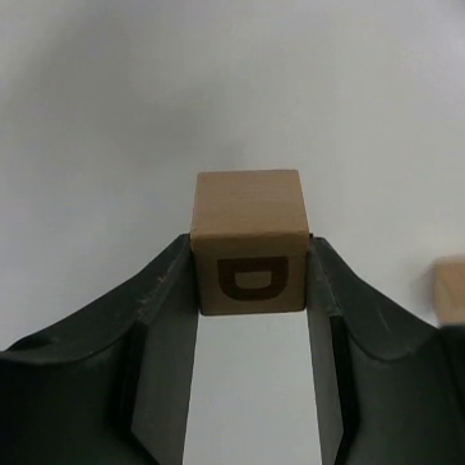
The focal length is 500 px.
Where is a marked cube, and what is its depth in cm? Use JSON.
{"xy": [249, 210], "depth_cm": 13.5}
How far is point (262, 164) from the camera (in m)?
0.201
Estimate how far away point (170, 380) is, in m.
0.100
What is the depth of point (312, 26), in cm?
17.0
